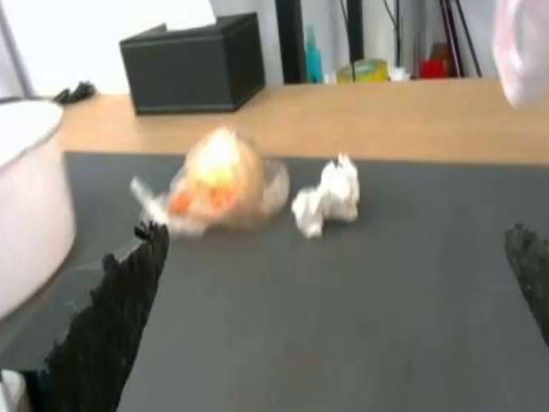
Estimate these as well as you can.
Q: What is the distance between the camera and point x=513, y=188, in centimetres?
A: Maybe 35.0 centimetres.
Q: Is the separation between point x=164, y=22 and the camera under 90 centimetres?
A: Yes
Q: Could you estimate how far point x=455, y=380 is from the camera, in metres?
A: Depth: 0.222 metres.
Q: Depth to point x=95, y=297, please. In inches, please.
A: 3.6 inches or so.
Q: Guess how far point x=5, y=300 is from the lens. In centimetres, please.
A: It's 34.1 centimetres away.
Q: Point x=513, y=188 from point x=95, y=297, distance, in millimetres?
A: About 365 millimetres, straight-line.
